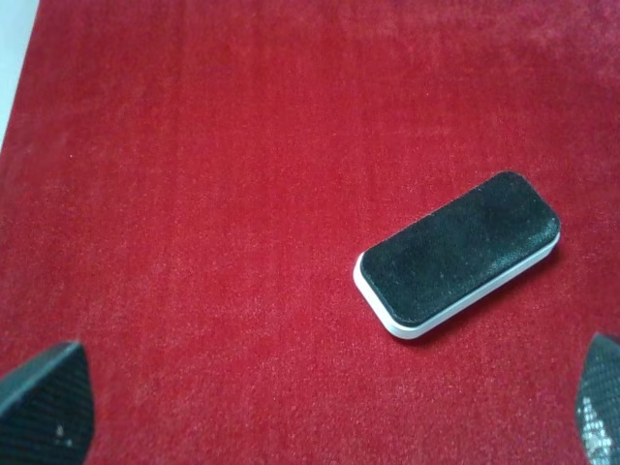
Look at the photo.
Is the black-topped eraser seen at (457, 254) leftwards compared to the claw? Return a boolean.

False

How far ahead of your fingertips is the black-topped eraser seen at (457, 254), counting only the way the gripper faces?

Approx. 218 mm.

